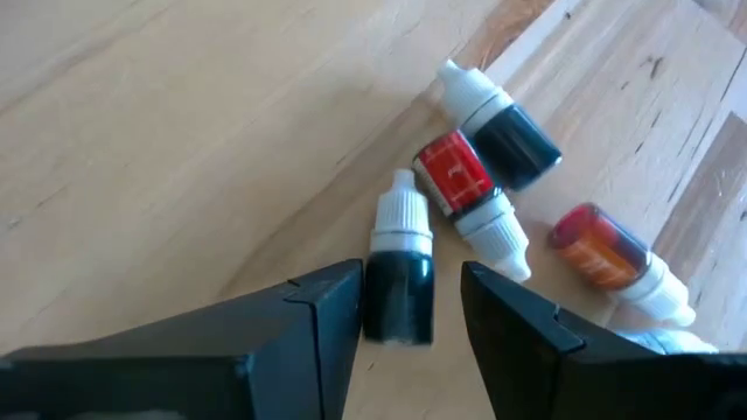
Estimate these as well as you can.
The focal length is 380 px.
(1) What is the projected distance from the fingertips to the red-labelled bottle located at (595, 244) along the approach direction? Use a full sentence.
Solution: The axial distance from the jaws to the red-labelled bottle located at (595, 244) is 0.5 cm.
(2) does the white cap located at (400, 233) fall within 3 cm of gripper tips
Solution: Yes
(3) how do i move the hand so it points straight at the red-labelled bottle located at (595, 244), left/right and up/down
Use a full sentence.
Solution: Before approaching the red-labelled bottle located at (595, 244), the arm must first move 5.3 cm to the right and 0.7 cm up.
